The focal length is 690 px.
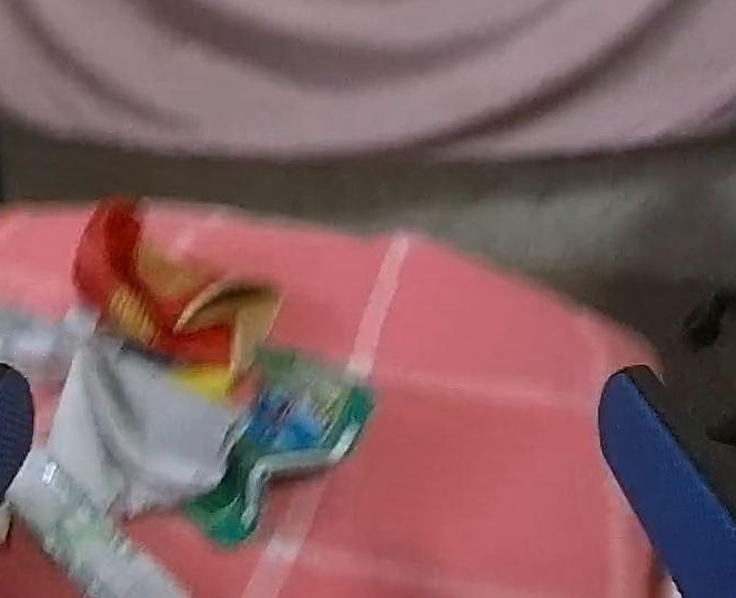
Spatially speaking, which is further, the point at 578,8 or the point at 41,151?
the point at 41,151

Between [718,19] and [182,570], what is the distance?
99.2cm

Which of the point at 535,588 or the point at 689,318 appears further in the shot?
the point at 689,318

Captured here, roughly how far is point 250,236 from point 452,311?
114mm

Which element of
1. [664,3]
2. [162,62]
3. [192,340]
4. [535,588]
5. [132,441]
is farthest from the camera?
[162,62]

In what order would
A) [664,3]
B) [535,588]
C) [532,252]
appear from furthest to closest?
[532,252] → [664,3] → [535,588]

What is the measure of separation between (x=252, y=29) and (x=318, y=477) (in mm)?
876

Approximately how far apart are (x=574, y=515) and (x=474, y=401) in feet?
0.208

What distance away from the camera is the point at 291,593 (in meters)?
0.179

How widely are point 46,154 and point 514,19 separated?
36.83 inches

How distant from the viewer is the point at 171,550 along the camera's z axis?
188 mm

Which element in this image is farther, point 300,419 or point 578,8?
point 578,8

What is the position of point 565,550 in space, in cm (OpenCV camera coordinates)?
(6.2, 8.1, 19.9)

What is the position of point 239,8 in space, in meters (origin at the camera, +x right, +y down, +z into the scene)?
(-0.189, -0.426, 0.931)

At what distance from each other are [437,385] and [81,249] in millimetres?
151

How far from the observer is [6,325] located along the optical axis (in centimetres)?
23.6

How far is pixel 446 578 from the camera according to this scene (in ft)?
0.614

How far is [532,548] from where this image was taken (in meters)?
0.198

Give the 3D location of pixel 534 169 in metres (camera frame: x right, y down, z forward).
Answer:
(0.278, -0.208, 1.095)

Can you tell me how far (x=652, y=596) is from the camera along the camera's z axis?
19.1cm

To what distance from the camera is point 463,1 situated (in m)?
0.894

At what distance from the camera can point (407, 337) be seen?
0.948 feet

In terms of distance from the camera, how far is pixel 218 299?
0.271 m
